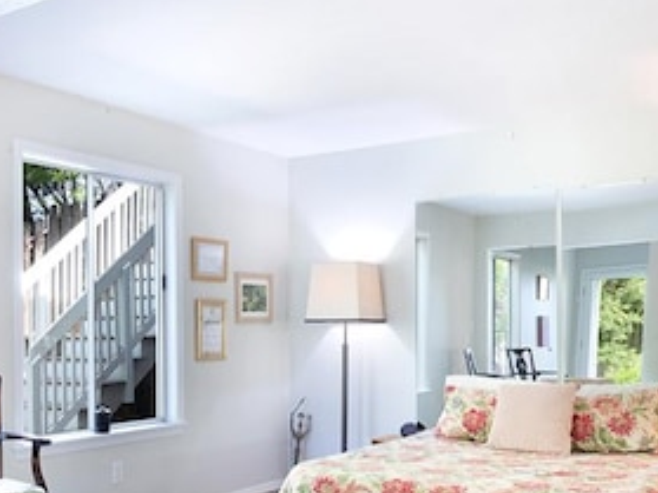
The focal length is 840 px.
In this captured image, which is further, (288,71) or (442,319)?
(442,319)

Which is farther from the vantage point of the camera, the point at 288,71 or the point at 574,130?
the point at 574,130

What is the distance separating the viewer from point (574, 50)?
4004 millimetres

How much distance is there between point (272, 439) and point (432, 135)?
2317 mm

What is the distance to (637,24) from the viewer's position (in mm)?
3690

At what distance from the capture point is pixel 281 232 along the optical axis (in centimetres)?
609

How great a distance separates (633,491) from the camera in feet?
10.7

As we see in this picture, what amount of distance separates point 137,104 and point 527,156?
2324 mm

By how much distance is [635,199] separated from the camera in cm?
497

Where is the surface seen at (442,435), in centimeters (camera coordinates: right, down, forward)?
(61, 103, 458)

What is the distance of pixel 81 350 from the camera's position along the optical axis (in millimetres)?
4848

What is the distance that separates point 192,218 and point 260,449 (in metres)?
1.68

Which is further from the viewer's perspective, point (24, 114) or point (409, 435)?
point (409, 435)

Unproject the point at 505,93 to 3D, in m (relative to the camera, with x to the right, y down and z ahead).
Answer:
(0.91, -0.79, 4.65)

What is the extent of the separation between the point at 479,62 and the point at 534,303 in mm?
1634

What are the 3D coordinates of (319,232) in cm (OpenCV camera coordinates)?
(-8, -9, 605)

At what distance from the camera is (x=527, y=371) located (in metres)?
5.14

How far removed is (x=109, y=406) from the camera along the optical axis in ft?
17.0

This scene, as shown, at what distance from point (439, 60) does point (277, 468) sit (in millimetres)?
3131

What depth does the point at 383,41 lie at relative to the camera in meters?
3.79

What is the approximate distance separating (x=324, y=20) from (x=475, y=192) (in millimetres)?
2228
